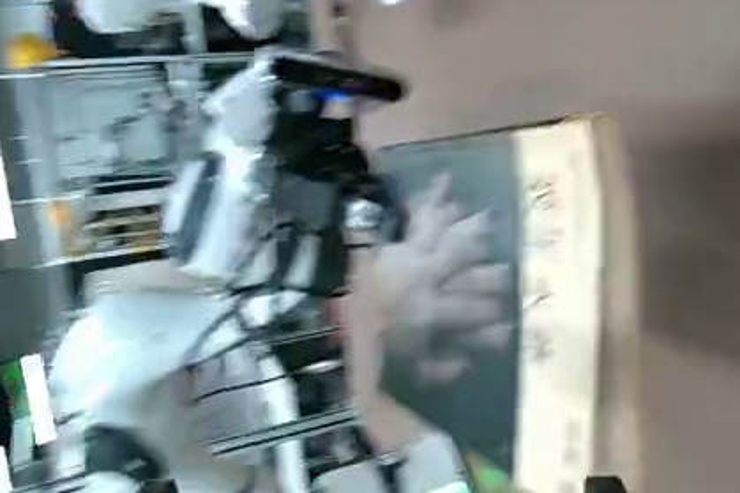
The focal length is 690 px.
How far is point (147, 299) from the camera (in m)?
0.74
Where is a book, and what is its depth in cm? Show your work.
Location: (532, 389)
Edge pixels: (507, 130), (510, 485)
Apparent size = √((510 - 507)² + (485 - 130)²) = 355 px
Physical size ≈ 16.1 cm
Distance from the camera = focal length × physical size / apparent size = 690 × 16.1 / 355 = 31.3 cm
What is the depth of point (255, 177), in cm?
52.1
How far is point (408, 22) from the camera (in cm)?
110.6
